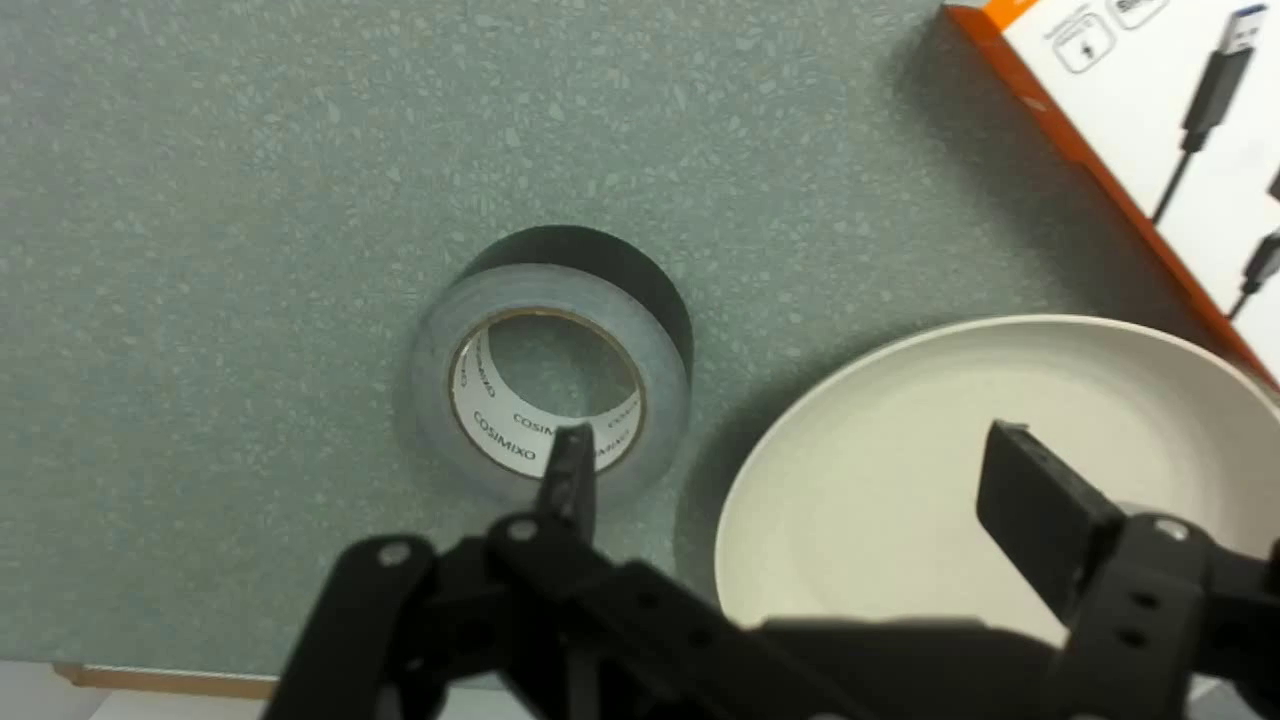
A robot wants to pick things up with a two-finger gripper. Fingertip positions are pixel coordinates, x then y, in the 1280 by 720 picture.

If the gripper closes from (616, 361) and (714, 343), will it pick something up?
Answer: Yes

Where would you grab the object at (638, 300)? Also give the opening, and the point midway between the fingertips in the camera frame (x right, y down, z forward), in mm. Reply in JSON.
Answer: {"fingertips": [[415, 300], [509, 341]], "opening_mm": 42, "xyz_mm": [-77, -18, 313]}

